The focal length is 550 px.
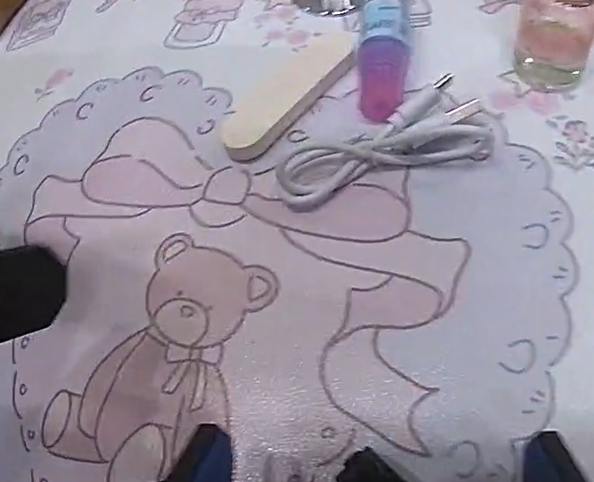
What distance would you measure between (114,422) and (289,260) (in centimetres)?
7.4

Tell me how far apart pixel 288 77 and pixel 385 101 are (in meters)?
0.038

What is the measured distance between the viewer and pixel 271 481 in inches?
5.42

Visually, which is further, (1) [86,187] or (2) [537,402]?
(1) [86,187]

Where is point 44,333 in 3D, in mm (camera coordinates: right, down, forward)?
(-88, 30, 174)

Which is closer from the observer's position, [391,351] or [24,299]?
[24,299]

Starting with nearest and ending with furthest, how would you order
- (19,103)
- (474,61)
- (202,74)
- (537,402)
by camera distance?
1. (537,402)
2. (474,61)
3. (202,74)
4. (19,103)

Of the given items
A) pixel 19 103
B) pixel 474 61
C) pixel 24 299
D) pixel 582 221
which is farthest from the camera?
pixel 19 103

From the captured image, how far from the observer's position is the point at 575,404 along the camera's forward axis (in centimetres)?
13.0

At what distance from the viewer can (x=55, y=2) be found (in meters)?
0.280

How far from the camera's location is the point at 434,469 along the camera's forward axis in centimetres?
13.1

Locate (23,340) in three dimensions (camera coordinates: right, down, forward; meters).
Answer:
(-0.097, 0.032, 0.175)

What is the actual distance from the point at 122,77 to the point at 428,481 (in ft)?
0.655

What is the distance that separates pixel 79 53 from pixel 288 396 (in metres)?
0.197

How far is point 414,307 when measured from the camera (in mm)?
153

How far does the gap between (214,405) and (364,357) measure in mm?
45

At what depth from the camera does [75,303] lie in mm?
177

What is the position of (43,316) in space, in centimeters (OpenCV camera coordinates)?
(-5.6, 1.5, 11.2)

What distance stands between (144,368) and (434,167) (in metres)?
0.112

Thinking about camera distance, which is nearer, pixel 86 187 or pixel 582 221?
pixel 582 221

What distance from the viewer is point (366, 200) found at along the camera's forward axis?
17.3 centimetres

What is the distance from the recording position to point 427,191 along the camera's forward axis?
0.171 metres

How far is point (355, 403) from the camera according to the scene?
144 millimetres
